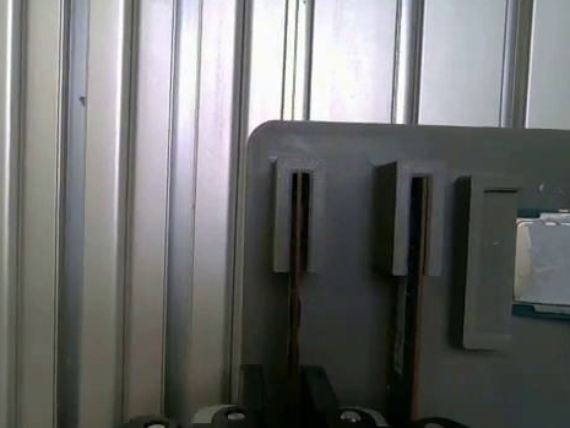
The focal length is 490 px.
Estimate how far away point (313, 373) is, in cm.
14.9
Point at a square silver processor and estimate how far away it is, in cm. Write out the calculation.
Pixel: (568, 252)
Endpoints: (564, 309), (568, 212)
Span in the image = √((568 - 564)² + (309 - 212)²) = 97 px
True span ≈ 3.2 cm
Distance = focal length · true span / span in the image = 490 · 3.2 / 97 = 16.2 cm
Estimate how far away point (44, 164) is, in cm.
17.2
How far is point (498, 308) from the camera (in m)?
0.16
